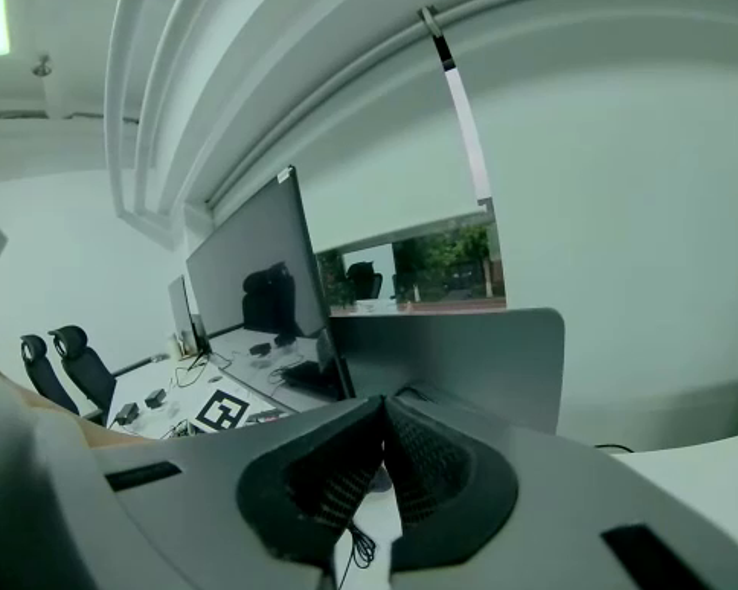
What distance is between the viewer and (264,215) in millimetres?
275

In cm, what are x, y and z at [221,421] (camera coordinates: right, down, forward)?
(-17.6, 15.0, 23.2)

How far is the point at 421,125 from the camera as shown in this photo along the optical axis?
1.725 feet

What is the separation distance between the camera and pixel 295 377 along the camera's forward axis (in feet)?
1.12

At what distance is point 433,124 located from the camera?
0.51 meters

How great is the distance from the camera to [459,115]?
45.7 centimetres

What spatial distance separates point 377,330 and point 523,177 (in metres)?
0.46

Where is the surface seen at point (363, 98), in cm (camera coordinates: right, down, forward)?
(-2.8, -64.0, 61.0)

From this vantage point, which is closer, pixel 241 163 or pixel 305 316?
pixel 305 316

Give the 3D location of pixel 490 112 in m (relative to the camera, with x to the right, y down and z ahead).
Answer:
(0.282, -0.435, 0.411)

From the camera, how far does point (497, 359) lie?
277 millimetres

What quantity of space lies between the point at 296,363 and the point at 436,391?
222mm

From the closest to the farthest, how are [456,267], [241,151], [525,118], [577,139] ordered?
[577,139] < [525,118] < [456,267] < [241,151]

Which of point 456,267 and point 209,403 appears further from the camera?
point 456,267

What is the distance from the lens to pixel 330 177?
76.4 centimetres

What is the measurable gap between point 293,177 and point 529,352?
13.83 inches

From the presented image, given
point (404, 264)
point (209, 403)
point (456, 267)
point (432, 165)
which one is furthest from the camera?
point (404, 264)

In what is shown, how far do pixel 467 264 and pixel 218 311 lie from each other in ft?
2.11

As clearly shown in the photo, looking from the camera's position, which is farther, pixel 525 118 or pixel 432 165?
pixel 432 165

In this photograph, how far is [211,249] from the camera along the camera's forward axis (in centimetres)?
43.2

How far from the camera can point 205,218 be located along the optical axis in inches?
59.70

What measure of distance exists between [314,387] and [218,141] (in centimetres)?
120.7

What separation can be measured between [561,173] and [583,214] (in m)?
0.10
